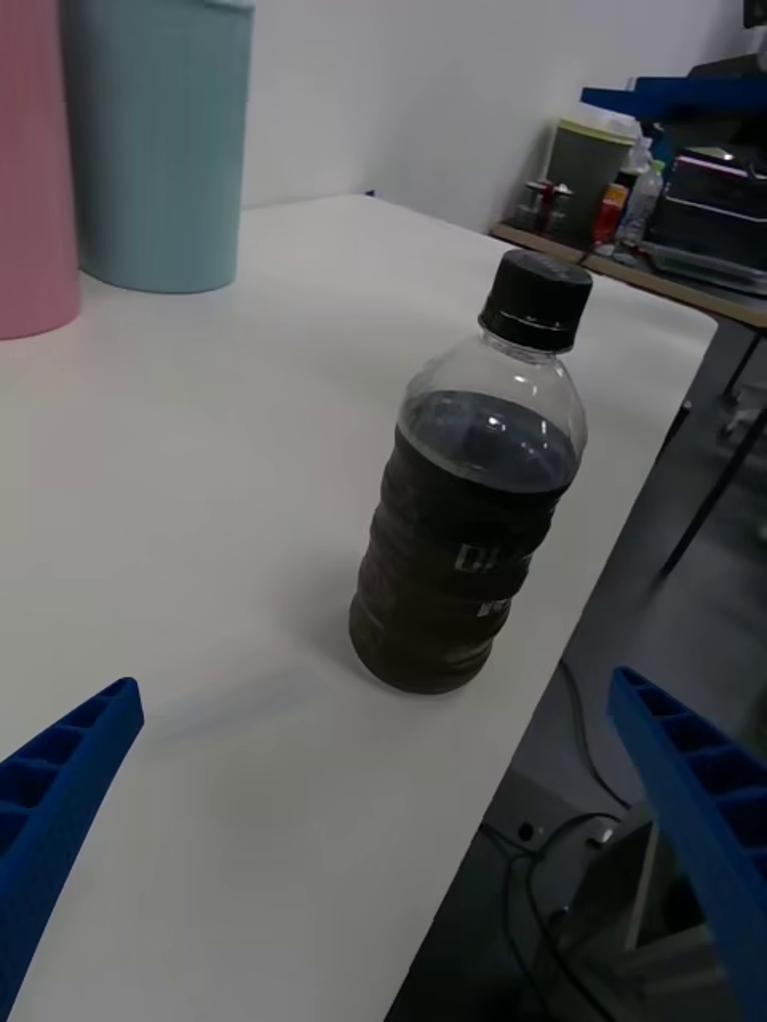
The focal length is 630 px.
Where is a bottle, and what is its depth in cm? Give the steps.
Pixel: (470, 511)
Endpoints: (393, 453), (562, 495)
Size in the image = sqrt((562 - 393)**2 + (495 - 453)**2) = 174 px
Real size ~ 6.1 cm
Distance = focal length * real size / size in the image = 630 * 6.1 / 174 = 22.1 cm
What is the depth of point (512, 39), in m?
1.20
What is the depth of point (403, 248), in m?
0.85
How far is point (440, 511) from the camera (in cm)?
21.7
